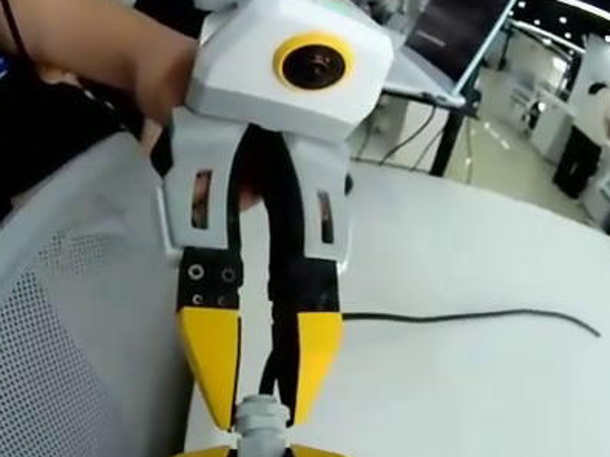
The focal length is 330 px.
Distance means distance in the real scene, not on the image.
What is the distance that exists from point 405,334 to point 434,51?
0.514m

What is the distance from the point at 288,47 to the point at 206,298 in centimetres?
9.4

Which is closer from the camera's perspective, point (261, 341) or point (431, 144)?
point (261, 341)

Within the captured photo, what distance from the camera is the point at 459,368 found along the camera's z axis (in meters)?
0.285

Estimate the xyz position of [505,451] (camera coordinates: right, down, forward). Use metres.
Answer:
(0.212, 0.198, 0.221)

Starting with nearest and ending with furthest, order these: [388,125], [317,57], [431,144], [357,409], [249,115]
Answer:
[317,57], [249,115], [357,409], [431,144], [388,125]

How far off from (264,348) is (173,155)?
0.204m

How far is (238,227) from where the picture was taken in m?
0.126

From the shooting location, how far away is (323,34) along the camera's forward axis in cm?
9.8

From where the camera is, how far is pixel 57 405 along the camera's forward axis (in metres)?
0.145

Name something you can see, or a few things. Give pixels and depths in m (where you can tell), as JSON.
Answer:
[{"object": "gland", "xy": [263, 426], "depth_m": 0.100}, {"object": "white mesh chair", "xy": [31, 417]}]

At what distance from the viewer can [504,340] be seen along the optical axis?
319 mm

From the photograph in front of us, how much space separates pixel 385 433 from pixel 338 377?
6.5 cm

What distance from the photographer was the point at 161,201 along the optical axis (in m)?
0.117

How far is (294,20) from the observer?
92 mm

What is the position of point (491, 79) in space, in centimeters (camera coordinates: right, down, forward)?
(308.6, -252.5, 428.5)

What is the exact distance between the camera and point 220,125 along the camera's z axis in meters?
0.135

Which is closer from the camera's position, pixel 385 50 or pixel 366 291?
pixel 385 50
